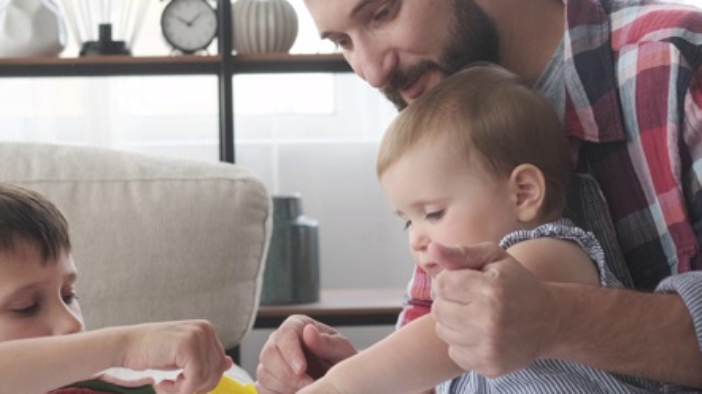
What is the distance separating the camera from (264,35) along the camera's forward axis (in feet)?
11.1

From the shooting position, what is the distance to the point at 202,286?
237cm

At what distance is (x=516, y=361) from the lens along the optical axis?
44.7 inches

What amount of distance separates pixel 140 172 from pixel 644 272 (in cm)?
114

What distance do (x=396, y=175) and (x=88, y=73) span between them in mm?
2045

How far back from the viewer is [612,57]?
152 centimetres

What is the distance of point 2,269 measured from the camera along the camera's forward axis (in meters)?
1.45

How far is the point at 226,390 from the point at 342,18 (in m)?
0.58

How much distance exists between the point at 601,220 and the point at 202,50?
2075 millimetres

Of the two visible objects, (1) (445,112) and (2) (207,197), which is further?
(2) (207,197)

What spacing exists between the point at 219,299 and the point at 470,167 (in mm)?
1045

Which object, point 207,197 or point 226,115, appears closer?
point 207,197

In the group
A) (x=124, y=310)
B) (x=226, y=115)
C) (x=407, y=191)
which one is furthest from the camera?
(x=226, y=115)

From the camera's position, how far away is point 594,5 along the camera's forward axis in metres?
1.58

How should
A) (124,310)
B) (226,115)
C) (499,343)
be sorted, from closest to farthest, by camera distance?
(499,343), (124,310), (226,115)

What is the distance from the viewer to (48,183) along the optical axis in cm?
234

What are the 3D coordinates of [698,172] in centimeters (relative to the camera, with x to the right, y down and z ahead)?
(34, -2, 140)

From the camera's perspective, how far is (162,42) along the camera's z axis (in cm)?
372

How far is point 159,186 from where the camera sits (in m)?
2.37

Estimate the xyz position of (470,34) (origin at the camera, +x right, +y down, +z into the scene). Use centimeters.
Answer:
(14, -19, 168)

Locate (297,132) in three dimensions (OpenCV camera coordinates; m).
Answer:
(-0.15, -0.18, 3.89)

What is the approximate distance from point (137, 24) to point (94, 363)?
2384mm

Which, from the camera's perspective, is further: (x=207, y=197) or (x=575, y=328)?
(x=207, y=197)
